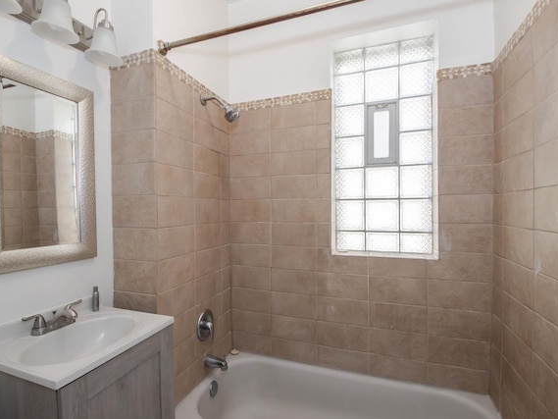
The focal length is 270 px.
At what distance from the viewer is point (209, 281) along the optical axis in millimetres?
1705

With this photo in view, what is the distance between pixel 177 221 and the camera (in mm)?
1432

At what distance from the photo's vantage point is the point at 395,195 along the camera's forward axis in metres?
1.78

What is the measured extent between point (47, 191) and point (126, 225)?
342 mm

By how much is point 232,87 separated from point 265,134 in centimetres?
44

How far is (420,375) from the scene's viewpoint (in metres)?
1.60

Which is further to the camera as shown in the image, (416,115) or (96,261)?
(416,115)

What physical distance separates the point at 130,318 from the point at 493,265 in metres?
1.83

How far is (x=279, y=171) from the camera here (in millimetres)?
1832

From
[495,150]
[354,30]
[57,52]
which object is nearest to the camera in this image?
[57,52]

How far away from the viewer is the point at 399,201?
5.82 feet

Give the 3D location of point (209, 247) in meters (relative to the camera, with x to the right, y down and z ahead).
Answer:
(-0.44, 0.24, 1.71)

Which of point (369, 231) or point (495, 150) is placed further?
point (369, 231)

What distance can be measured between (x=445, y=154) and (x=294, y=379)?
167 centimetres

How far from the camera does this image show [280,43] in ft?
6.04

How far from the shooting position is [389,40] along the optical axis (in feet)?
5.69

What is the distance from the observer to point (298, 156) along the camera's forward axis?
180cm

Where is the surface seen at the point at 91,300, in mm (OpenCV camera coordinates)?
(-890, 433, 1299)

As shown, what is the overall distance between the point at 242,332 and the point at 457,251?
1.47m

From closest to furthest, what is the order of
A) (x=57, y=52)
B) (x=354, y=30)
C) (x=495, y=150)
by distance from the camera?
(x=57, y=52), (x=495, y=150), (x=354, y=30)

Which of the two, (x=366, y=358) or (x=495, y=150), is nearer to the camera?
(x=495, y=150)

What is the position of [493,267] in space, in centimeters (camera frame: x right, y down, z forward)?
(115, 31, 146)

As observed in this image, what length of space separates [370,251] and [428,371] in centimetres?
74
